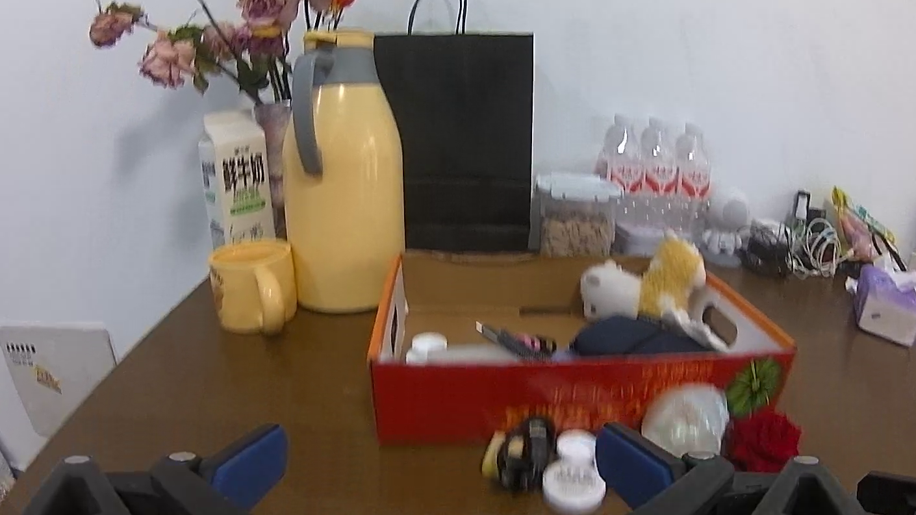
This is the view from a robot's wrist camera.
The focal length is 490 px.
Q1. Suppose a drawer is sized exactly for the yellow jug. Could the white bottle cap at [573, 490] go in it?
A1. Yes

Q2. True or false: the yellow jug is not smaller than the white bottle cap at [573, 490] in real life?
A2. True

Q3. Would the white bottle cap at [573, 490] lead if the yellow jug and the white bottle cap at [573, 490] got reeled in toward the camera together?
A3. Yes

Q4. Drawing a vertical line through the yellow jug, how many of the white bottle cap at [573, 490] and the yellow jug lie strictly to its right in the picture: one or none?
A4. One

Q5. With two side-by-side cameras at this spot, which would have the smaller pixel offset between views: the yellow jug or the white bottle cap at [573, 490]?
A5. The yellow jug

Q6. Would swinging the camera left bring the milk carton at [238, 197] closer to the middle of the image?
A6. Yes

